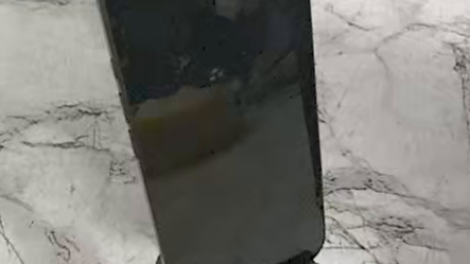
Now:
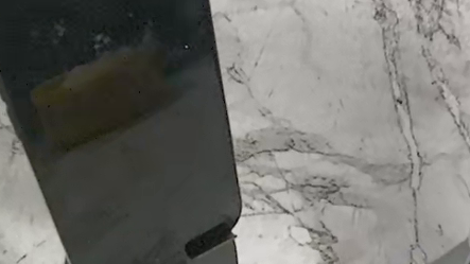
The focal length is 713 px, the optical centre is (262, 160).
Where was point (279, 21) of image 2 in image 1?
[362, 67]
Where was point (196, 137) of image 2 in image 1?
[290, 168]
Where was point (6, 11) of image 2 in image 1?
[139, 43]
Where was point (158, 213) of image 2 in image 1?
[249, 237]
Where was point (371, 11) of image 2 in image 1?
[452, 62]
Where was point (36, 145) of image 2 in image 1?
[150, 164]
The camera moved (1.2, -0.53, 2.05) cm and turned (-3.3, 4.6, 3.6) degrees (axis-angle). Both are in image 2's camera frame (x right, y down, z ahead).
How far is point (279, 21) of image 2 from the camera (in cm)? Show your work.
Match in image 1: (362, 67)
Lens distortion: small, but non-square pixels can throw off triangulation
Estimated depth ≈ 41.5 cm
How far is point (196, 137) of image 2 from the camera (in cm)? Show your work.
Match in image 1: (290, 168)
Lens distortion: small
Without the rotation = (290, 168) rotated by (3.3, -4.6, -3.6) degrees = (232, 127)
Disparity in x = 232 − 196 = 36 px
Pixels from centre = 232 − 262 = -30 px
Depth = (focal length × move right − pixels from centre × move ahead) / disparity = (713 × 1.2 − (-30) × 2.05) / 36 = (855.6 − (-61.5)) / 36 = 917.1 / 36 = 25.5 cm
